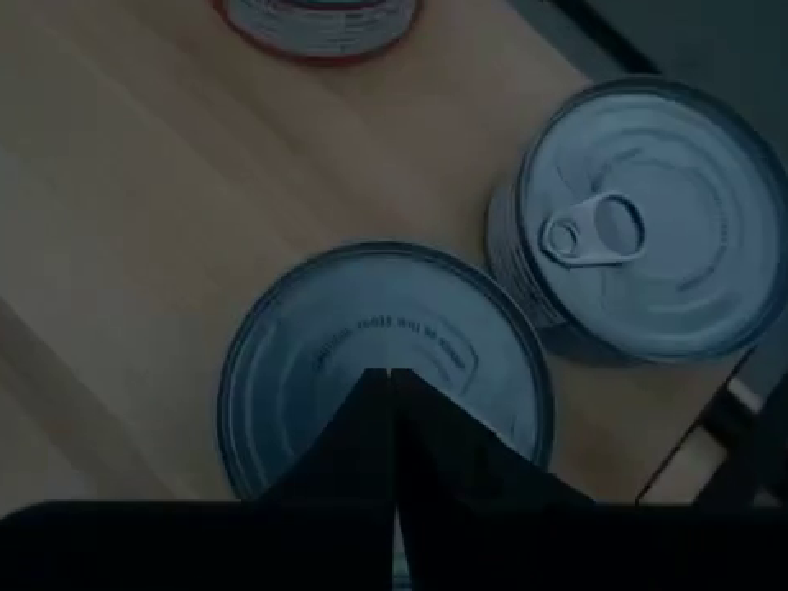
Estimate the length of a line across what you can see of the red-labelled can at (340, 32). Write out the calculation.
Real size ≈ 5.6 cm
Endpoints: (240, 32), (406, 32)
Apparent size = 406 - 240 = 166 px
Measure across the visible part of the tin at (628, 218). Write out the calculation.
Real size ≈ 8.3 cm
Endpoints: (539, 136), (758, 337)
Apparent size = √((758 - 539)² + (337 - 136)²) = 297 px
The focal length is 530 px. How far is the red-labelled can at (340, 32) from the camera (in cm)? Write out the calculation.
Depth = focal length · real size / apparent size = 530 · 5.6 / 166 = 17.9 cm
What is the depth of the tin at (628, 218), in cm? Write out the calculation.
Depth = focal length · real size / apparent size = 530 · 8.3 / 297 = 14.8 cm
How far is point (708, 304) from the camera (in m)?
0.148
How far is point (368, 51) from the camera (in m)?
0.182
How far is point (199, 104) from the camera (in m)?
0.177
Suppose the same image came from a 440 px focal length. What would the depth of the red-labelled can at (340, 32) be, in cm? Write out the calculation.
Depth = focal length · real size / apparent size = 440 · 5.6 / 166 = 14.8 cm
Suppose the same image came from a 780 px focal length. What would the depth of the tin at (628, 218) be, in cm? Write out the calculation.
Depth = focal length · real size / apparent size = 780 · 8.3 / 297 = 21.8 cm
